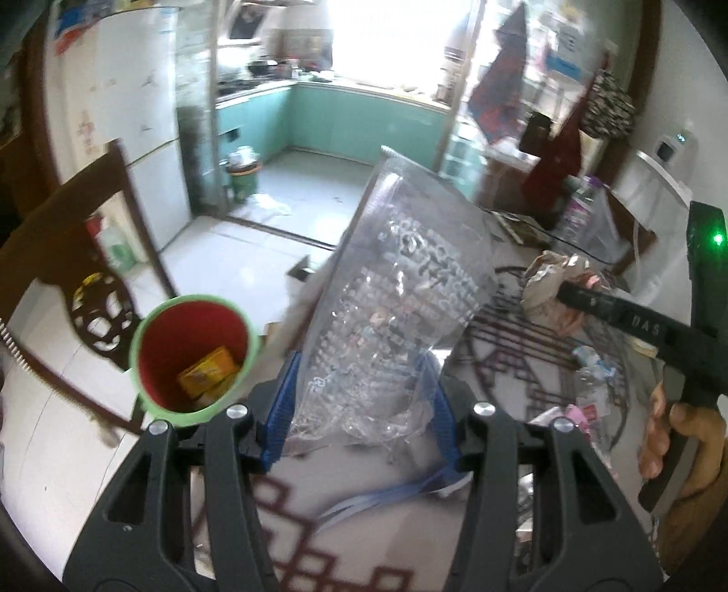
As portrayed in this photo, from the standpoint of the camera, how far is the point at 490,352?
382 millimetres

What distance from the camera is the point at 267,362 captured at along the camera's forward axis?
0.32 meters

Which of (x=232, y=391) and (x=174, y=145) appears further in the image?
(x=174, y=145)

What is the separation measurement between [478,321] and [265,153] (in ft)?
8.12

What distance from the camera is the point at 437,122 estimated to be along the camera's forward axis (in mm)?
2128

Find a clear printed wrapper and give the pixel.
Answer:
(391,319)

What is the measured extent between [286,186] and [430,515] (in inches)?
88.63

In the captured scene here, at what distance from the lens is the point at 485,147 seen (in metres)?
1.00

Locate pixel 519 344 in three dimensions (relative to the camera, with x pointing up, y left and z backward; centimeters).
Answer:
(-9.7, -25.7, -40.0)

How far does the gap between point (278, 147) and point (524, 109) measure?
2.28m

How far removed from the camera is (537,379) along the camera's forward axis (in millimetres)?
357

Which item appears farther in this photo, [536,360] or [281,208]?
[281,208]

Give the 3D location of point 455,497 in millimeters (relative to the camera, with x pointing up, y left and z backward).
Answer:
(-237, -104, -234)

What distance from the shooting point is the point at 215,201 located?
162.6 cm

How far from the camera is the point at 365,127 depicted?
2338 mm

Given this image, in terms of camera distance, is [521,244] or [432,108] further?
[432,108]

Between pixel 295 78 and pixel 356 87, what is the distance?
0.66m

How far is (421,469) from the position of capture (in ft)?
0.85
